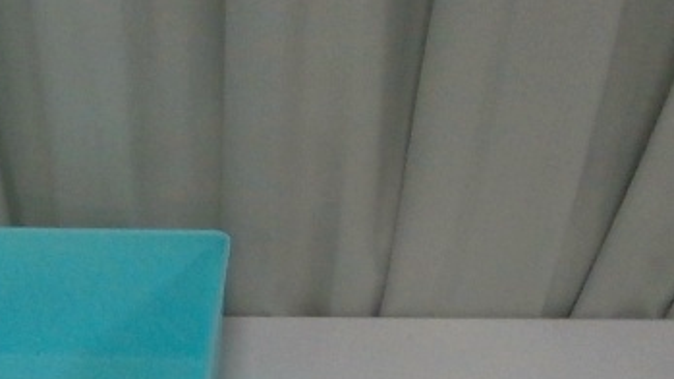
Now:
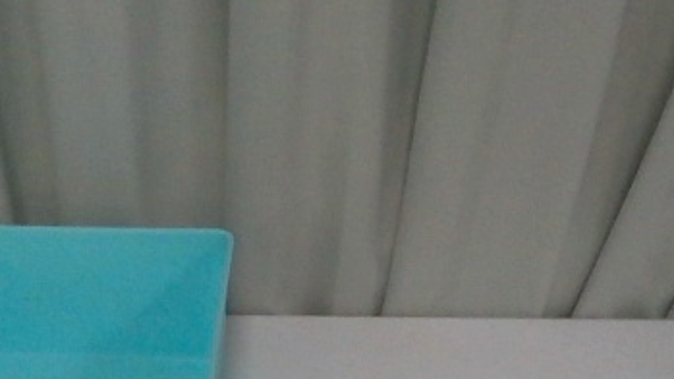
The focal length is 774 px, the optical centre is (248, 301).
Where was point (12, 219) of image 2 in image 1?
[9, 221]
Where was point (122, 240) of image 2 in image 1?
[119, 242]
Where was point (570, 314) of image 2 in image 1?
[569, 314]
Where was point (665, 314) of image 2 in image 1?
[664, 314]
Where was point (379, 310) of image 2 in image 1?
[377, 311]
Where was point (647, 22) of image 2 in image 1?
[645, 20]
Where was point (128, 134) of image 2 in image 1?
[124, 135]
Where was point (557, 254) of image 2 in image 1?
[556, 254]
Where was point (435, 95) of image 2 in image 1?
[432, 95]
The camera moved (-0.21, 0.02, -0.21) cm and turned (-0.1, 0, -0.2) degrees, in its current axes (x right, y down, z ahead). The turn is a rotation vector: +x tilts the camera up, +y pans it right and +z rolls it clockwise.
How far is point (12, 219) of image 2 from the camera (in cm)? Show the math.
Same point in image 1: (9, 221)
Lens distortion: small
Without the rotation = (9, 221) rotated by (0.1, 0, 0.2) degrees = (9, 219)
Parallax in x = 9 - 12 = -3 px, too small to triangulate
Depth ≈ 55.9 cm
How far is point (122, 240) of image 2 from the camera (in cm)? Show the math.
Same point in image 1: (119, 242)
Lens distortion: small
Without the rotation = (119, 242) rotated by (0.1, 0, 0.2) degrees = (119, 240)
Parallax in x = 119 - 122 = -3 px, too small to triangulate
Depth ≈ 51.1 cm
